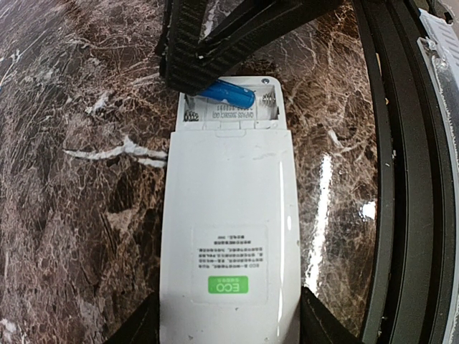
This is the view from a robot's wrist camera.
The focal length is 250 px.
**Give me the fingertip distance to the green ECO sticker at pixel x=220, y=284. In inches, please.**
0.6 inches.

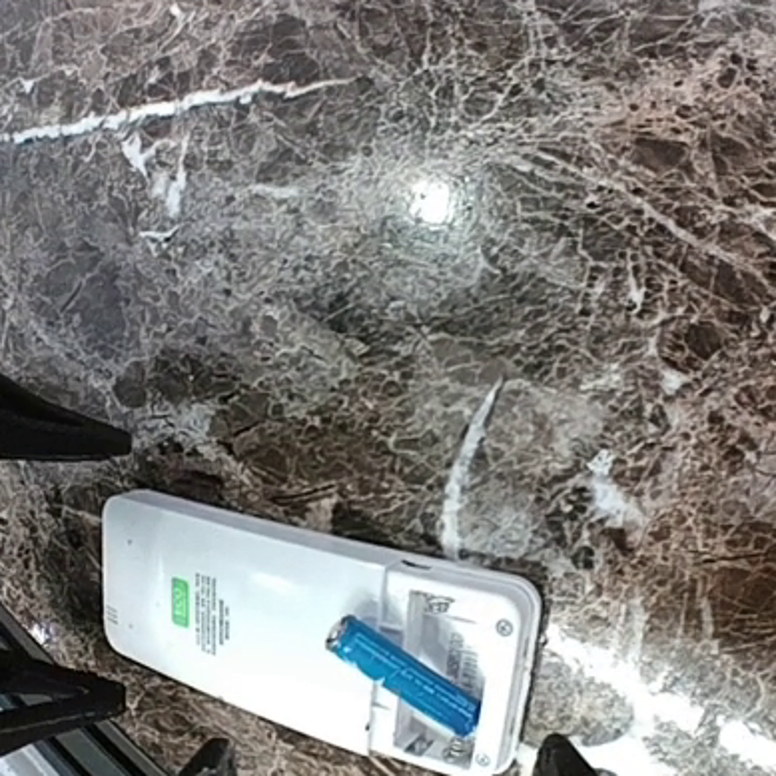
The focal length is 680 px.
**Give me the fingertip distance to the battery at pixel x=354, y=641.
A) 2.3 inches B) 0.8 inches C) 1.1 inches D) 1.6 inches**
A)

